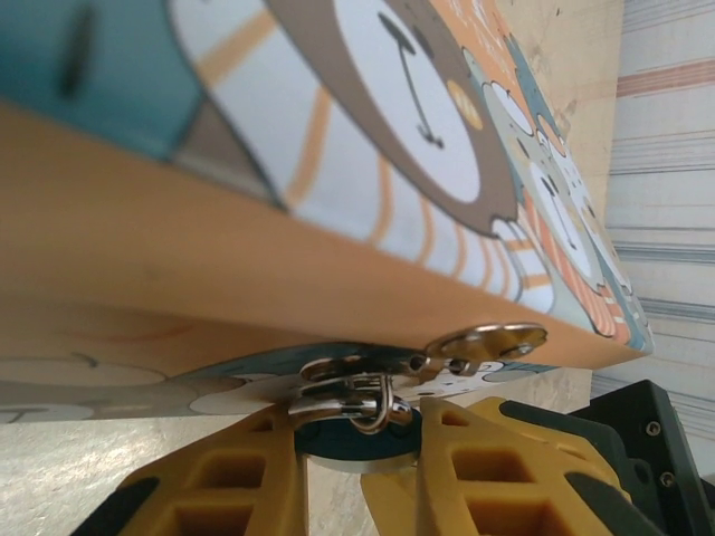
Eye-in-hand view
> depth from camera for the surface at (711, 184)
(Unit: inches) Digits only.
21.1
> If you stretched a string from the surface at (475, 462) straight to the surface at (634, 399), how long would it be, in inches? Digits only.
4.5
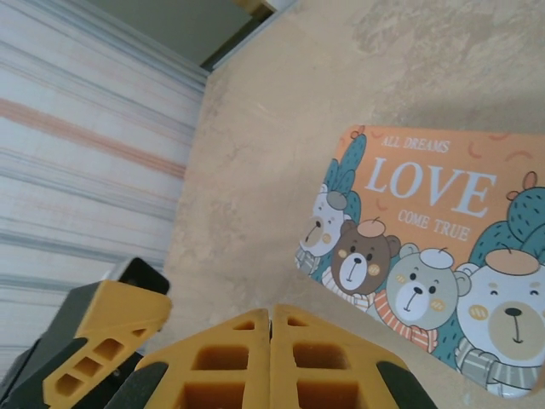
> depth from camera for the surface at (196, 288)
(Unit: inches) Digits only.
21.8
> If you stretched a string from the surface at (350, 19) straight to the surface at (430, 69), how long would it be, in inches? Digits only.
6.8
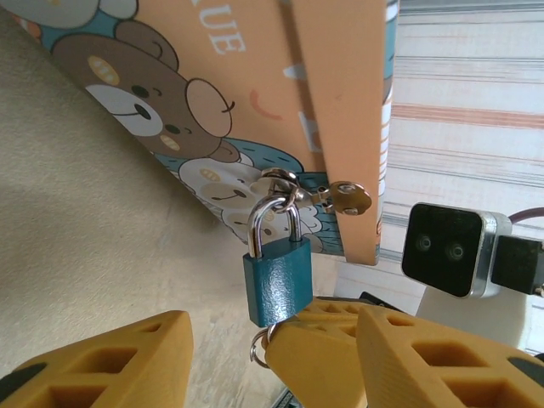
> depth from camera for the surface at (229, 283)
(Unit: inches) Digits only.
8.4
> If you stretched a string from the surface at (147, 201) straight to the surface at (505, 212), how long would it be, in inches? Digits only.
26.9
